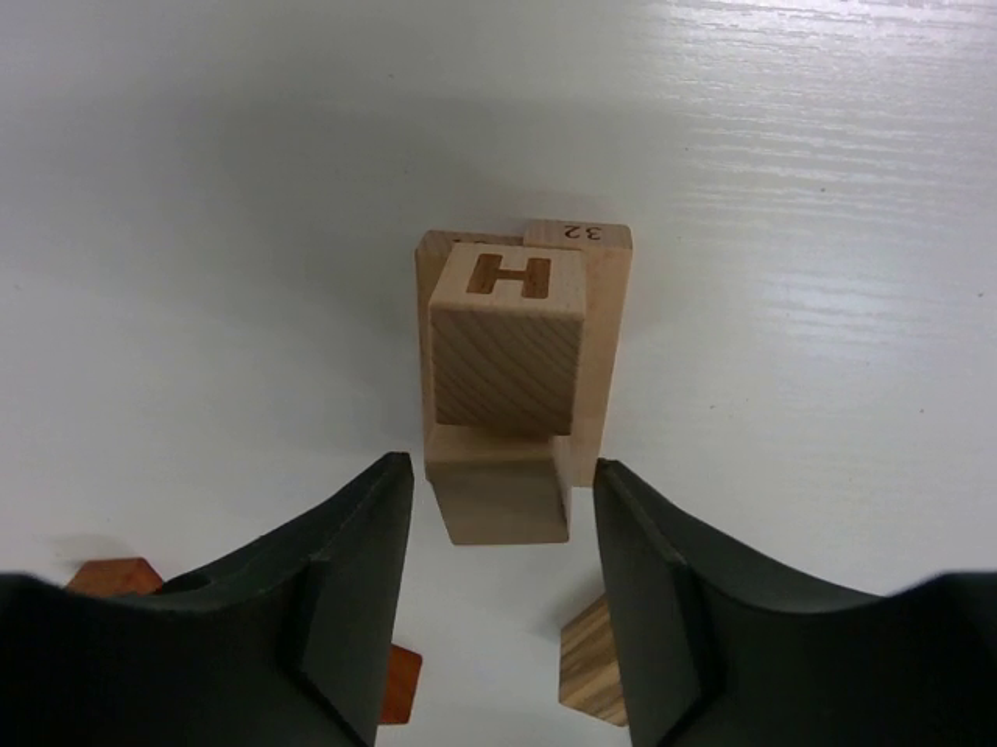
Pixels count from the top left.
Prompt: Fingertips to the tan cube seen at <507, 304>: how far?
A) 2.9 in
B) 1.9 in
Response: B

